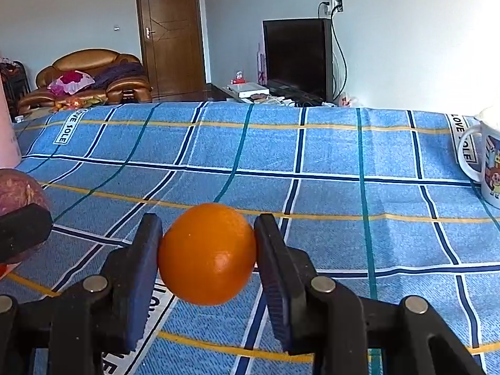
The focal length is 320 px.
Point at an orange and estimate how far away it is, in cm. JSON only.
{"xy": [208, 250], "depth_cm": 10.3}
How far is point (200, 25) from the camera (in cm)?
442.0
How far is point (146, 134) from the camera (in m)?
0.475
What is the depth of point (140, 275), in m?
0.083
